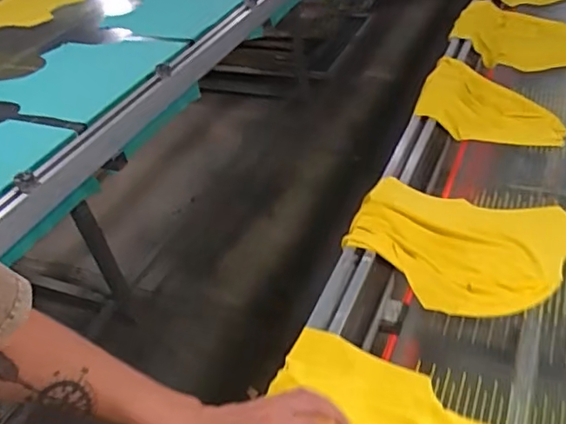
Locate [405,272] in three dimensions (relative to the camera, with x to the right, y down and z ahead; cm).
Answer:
(19.4, 9.5, 85.1)

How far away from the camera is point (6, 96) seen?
5.439 ft

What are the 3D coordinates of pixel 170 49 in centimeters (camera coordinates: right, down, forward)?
(-37.9, -55.2, 186.5)

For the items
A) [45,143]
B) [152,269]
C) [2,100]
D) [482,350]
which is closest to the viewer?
[482,350]

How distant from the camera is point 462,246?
2.878ft

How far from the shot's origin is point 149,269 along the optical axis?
2.214m

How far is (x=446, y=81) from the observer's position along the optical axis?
49.15 inches

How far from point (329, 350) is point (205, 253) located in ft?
5.199

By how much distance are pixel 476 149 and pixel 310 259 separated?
1072 mm

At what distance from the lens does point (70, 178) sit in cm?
126.7

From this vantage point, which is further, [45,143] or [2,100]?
[2,100]

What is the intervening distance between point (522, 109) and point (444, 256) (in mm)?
493

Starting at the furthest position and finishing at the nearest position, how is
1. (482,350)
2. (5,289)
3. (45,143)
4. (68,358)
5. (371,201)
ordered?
(45,143) → (371,201) → (482,350) → (68,358) → (5,289)

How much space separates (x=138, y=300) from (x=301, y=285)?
594mm

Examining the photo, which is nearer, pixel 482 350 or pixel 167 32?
pixel 482 350

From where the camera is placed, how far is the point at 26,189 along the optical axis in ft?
3.836

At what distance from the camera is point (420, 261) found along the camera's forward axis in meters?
0.855

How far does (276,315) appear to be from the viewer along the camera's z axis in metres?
1.915

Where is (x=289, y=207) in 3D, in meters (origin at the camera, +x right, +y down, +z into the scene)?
(0.033, -0.022, 2.502)

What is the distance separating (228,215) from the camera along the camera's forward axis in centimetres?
249.6

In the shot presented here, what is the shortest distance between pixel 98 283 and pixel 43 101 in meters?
0.789

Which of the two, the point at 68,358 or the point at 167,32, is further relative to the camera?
the point at 167,32

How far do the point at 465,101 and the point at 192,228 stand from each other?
1.500 metres
